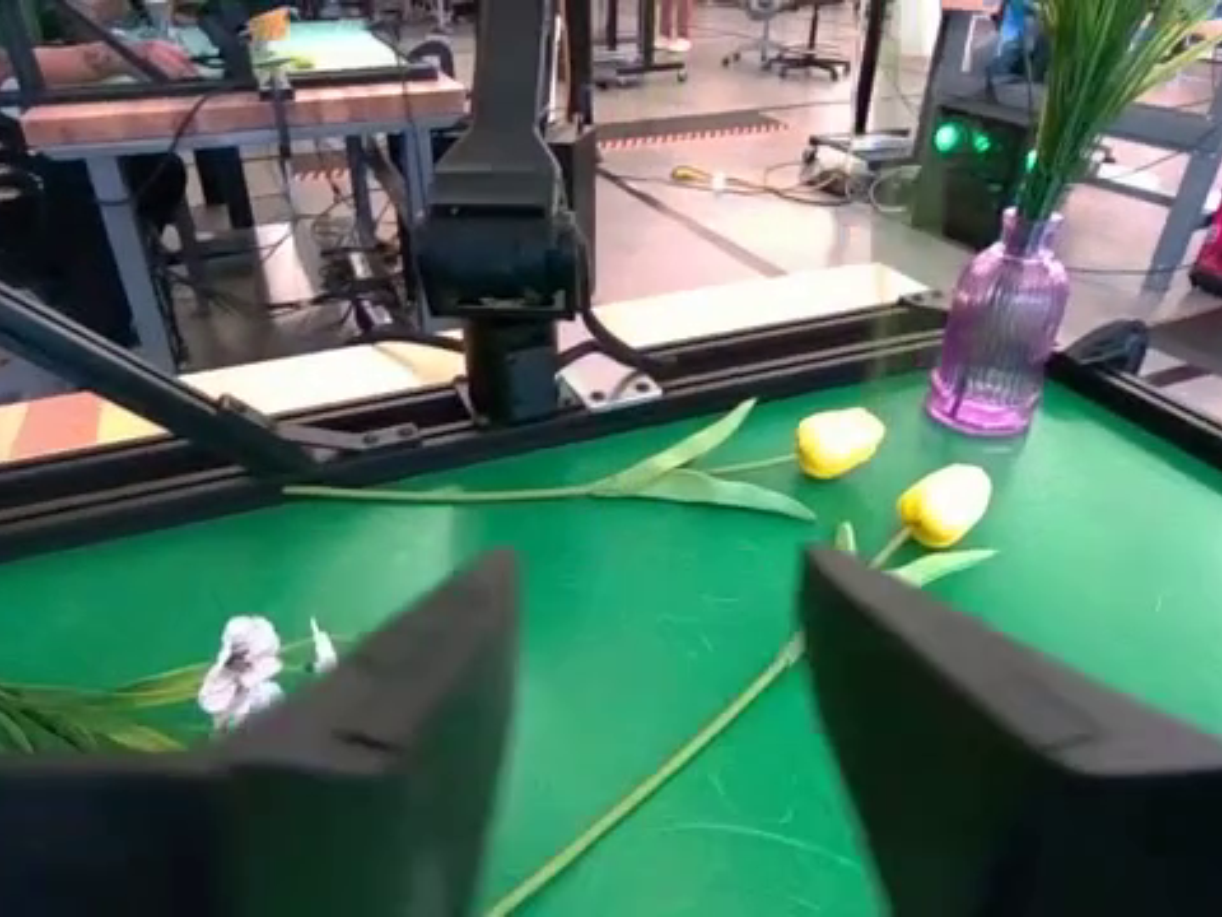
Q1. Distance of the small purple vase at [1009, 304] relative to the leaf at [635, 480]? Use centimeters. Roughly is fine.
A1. 24cm

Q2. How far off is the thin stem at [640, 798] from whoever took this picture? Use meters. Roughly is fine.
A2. 0.30m

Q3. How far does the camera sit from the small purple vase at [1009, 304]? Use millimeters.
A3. 478mm

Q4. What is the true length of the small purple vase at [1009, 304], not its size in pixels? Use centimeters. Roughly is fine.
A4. 13cm

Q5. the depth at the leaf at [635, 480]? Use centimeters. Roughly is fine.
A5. 47cm

